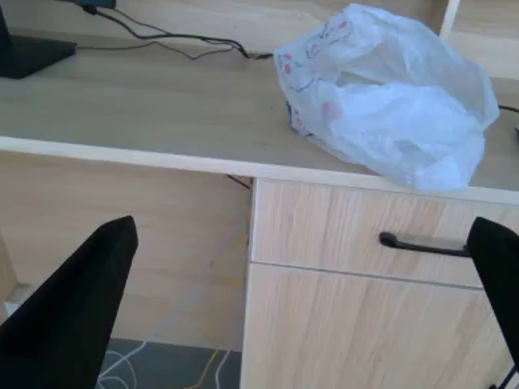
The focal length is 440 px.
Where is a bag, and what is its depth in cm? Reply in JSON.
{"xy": [390, 99], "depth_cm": 44.6}
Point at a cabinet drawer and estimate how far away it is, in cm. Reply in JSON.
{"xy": [320, 224], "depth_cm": 54.3}
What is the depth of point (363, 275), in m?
0.587
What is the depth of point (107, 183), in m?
1.043
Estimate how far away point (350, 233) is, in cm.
54.8
